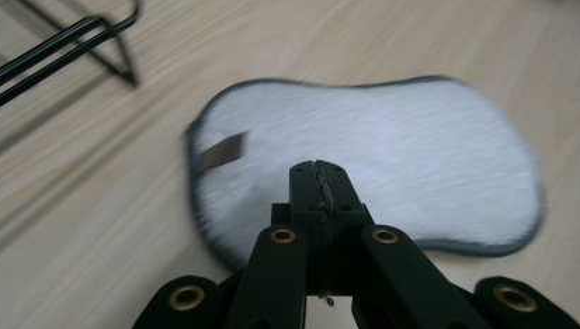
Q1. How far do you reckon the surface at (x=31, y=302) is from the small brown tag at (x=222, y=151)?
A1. 3.6 inches

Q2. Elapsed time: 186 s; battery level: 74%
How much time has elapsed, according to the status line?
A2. The elapsed time is 186 s.

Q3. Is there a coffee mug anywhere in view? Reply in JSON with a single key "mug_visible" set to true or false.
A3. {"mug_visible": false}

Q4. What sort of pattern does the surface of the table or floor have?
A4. It has a pale wood-grain pattern.

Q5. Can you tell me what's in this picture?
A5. A black gripper is held over a white fuzzy pad with dark edging on a light wood-look surface, with part of a black wire frame at the upper left.

